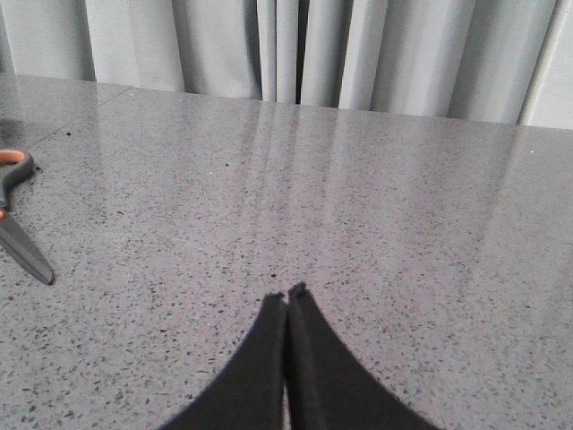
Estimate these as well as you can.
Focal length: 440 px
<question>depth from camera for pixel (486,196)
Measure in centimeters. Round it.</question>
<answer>39 centimeters.</answer>
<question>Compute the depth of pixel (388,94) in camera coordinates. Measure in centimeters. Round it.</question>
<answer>67 centimeters.</answer>
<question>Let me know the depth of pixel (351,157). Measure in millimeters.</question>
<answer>461 millimeters.</answer>
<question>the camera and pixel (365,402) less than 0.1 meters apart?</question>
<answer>Yes.</answer>
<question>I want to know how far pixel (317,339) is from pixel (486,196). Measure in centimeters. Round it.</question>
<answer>35 centimeters.</answer>
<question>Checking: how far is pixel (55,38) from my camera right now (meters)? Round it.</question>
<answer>0.62 meters.</answer>
